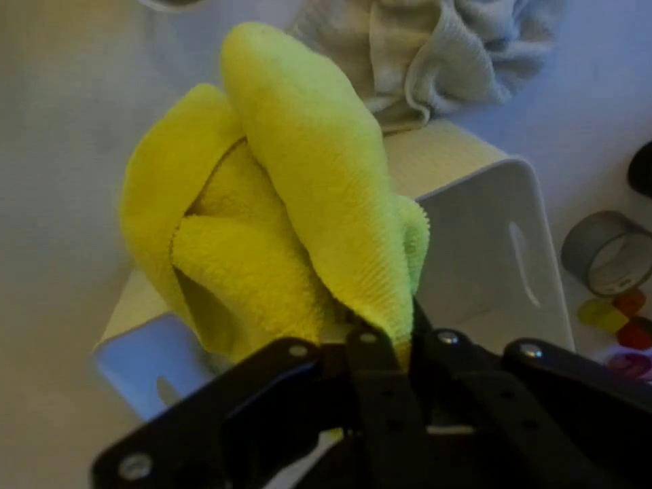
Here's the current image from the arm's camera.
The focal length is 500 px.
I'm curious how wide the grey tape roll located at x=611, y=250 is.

Approximately 10 centimetres.

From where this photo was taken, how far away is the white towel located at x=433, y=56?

Roughly 45 centimetres.

